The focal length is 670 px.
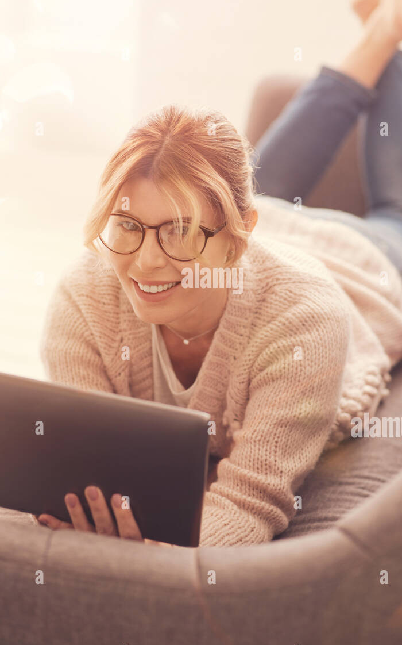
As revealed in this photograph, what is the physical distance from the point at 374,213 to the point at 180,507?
129cm

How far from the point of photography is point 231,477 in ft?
3.09

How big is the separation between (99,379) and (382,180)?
1087 millimetres

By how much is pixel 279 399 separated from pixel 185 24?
99.7 inches

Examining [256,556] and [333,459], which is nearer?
[256,556]

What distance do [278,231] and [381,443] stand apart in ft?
1.78

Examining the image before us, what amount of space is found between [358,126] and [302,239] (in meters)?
0.95

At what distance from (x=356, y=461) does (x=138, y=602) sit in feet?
1.82

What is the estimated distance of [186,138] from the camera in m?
0.90

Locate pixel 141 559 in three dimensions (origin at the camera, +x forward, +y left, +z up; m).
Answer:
(0.65, 0.06, -0.23)

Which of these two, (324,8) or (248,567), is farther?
(324,8)

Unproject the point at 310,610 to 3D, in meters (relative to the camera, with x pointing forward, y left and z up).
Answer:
(0.62, -0.10, -0.26)

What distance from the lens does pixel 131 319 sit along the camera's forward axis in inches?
42.2

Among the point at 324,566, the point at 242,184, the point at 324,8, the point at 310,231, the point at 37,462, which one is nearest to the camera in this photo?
the point at 324,566

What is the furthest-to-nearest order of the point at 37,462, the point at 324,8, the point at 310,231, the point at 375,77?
1. the point at 324,8
2. the point at 375,77
3. the point at 310,231
4. the point at 37,462

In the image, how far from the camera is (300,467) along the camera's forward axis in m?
0.96

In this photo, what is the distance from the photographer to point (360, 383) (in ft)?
3.86

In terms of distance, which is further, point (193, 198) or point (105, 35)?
point (105, 35)

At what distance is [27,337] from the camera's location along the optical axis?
205 cm

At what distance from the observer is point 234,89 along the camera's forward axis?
10.1ft

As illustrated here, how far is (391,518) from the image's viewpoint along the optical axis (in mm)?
596

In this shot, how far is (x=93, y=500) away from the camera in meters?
0.77

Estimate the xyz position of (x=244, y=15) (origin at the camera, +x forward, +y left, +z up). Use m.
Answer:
(2.87, -0.19, 1.33)
